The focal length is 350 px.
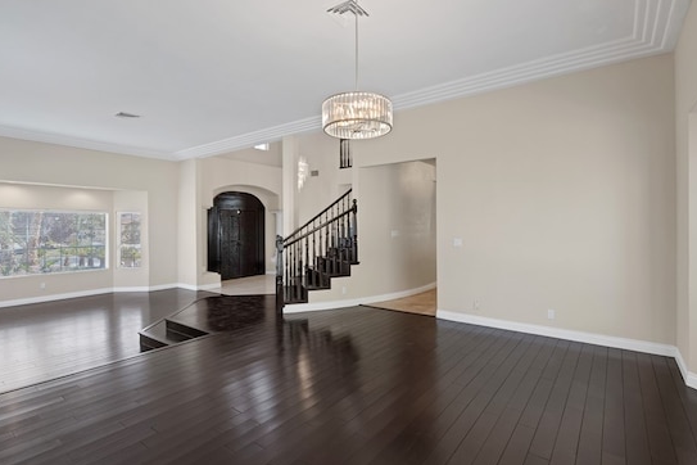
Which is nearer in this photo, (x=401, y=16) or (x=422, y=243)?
(x=401, y=16)

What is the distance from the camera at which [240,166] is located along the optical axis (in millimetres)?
10062

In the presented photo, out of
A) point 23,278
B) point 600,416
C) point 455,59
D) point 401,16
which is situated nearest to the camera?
point 600,416

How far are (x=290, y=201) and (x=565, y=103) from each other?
4.65m

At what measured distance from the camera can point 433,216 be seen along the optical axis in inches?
329

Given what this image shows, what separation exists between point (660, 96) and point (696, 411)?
3110 millimetres

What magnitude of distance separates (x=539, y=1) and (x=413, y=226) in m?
4.87

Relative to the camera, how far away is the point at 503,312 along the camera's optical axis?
4.75 m

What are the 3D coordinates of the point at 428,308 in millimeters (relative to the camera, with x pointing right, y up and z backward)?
(1407, -1336, -6097)

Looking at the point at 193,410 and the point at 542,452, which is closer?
the point at 542,452

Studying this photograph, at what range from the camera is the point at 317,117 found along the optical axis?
6236mm

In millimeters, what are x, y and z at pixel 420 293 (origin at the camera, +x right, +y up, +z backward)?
(1565, -1311, -7509)

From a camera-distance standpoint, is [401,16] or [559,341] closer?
[401,16]

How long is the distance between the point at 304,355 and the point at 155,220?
7.00m

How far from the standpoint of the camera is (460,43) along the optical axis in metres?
3.75

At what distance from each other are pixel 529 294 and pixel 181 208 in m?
8.55

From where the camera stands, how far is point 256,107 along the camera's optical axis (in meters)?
5.82

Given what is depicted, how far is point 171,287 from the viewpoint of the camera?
9425 millimetres

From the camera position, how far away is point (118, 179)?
846cm

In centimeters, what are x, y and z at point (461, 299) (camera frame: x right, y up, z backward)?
(169, -100, -515)

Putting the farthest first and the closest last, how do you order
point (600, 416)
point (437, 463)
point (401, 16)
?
point (401, 16) > point (600, 416) > point (437, 463)

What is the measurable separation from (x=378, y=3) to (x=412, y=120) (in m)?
2.61

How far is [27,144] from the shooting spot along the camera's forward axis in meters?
7.19
